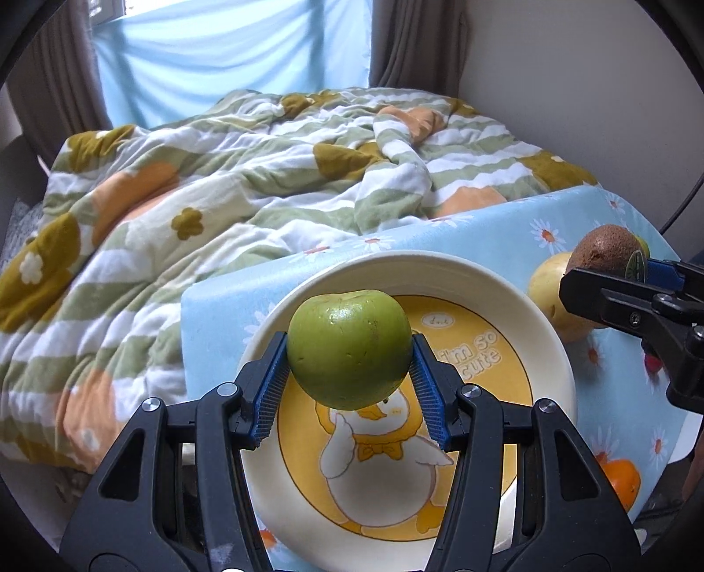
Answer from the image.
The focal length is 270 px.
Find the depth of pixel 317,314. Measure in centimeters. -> Close to 9.8 cm.
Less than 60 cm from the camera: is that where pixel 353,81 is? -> nope
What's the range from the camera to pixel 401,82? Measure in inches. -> I'd say 43.8 in.
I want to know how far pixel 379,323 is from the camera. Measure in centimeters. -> Pixel 379,323 sits about 9.4 cm away.
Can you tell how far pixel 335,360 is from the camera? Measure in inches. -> Approximately 3.5 in.
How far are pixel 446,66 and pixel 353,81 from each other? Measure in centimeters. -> I get 50.1 cm.
